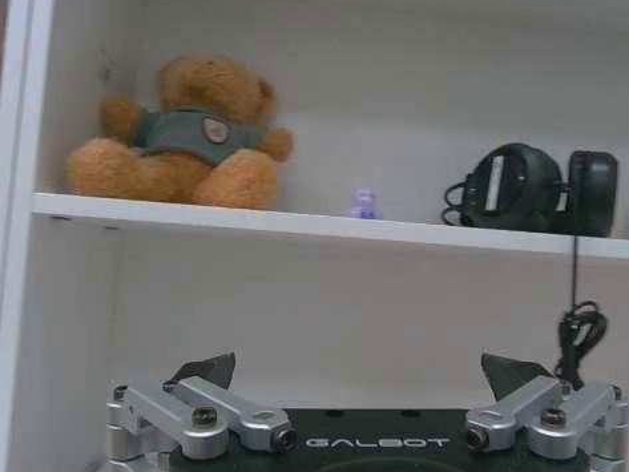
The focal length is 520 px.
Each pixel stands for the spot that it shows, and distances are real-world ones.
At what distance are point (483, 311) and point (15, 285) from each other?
563 millimetres

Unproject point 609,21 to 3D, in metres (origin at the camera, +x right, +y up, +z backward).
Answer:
(0.412, 0.299, -0.712)

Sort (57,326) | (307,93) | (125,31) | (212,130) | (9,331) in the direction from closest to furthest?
(9,331) → (57,326) → (212,130) → (125,31) → (307,93)

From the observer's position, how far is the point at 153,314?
710mm

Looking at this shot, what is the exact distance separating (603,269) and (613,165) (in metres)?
0.258

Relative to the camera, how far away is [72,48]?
1.740 feet

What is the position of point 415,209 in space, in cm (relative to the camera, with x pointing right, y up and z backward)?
(14.2, 3.7, -72.8)

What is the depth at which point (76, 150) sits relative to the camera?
1.819 ft

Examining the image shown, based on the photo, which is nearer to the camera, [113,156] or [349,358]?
[113,156]

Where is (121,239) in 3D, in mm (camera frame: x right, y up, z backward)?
(-259, -6, -711)

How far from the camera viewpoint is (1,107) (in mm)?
481

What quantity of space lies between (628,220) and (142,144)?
63.2cm

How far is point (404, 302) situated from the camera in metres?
0.717

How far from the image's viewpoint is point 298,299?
28.14 inches

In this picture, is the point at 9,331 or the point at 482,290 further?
the point at 482,290

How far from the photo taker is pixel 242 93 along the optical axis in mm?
640

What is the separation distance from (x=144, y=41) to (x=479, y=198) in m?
0.500

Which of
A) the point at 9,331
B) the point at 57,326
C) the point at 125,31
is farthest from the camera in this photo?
the point at 125,31

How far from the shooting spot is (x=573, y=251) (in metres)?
0.482

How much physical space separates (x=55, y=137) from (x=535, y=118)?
2.020 ft

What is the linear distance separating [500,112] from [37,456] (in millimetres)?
705

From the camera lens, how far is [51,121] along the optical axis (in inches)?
19.72
